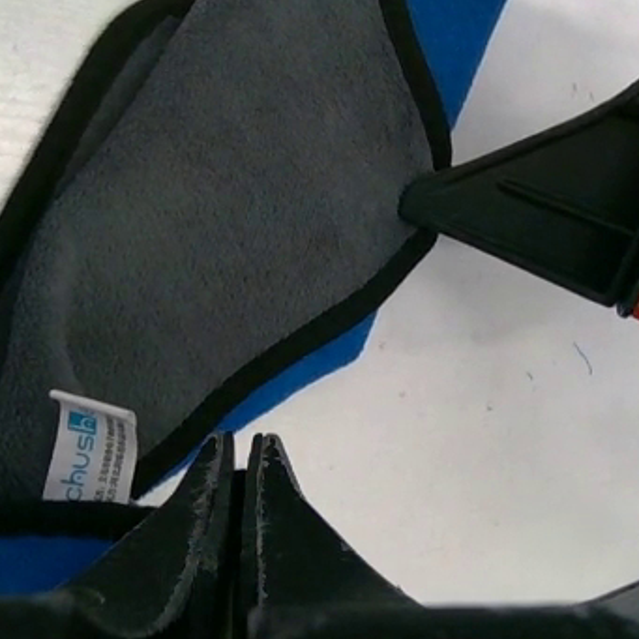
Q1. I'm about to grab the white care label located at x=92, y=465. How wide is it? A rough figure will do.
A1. The span of the white care label located at x=92, y=465 from edge to edge is 1 inch.

